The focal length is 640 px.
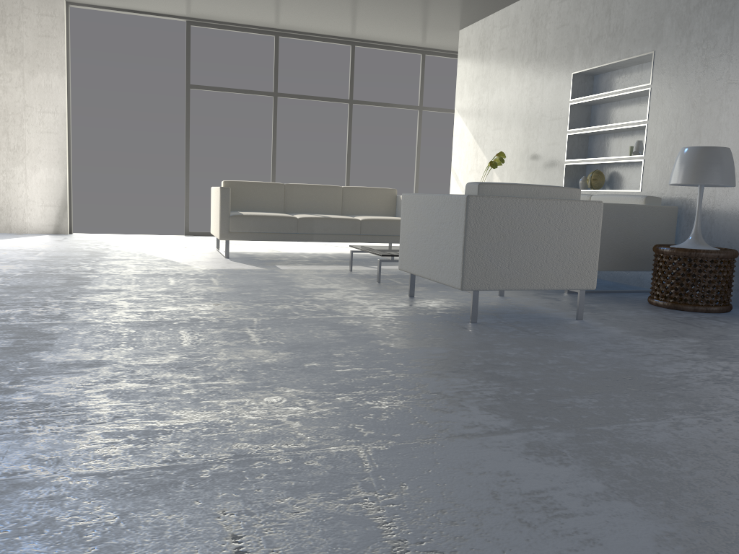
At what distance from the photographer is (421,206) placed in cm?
336

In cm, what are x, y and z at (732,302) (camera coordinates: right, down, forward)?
(222, 16, 391)

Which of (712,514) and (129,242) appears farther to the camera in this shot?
(129,242)

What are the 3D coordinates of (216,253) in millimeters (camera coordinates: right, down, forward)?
(-1363, -209, 5715)

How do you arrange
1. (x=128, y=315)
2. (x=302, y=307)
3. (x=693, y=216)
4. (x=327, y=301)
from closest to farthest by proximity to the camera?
(x=128, y=315), (x=302, y=307), (x=327, y=301), (x=693, y=216)

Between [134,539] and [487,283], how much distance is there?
7.16 ft

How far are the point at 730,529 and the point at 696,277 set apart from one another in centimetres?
274

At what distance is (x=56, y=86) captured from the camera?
6862mm

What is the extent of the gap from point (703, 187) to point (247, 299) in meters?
2.68

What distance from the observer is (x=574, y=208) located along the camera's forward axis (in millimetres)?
3071

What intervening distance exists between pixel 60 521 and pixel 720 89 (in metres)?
4.28

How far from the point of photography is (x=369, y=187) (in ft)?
20.6

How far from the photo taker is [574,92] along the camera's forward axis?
213 inches

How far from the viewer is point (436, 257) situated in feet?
10.4

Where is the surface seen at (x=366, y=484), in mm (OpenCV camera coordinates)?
(-6, 412, 1270)

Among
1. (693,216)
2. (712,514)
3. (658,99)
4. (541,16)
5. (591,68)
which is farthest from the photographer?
(541,16)

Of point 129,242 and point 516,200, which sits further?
point 129,242

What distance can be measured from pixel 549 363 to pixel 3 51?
6.78m

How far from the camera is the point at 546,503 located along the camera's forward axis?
1.22 metres

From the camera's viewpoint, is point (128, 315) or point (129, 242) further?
point (129, 242)

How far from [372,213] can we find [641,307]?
3159mm

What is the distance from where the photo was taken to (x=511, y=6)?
6298 mm

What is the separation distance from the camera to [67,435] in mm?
1451
